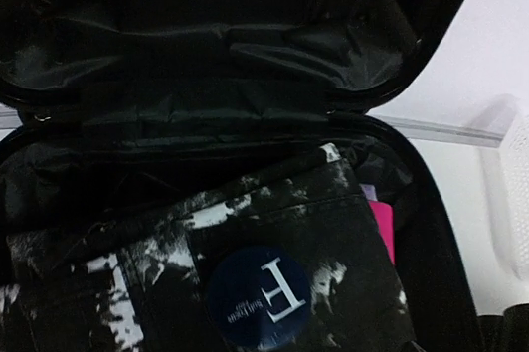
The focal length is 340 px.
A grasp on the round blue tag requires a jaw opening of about 62 mm.
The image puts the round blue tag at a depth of 189 mm.
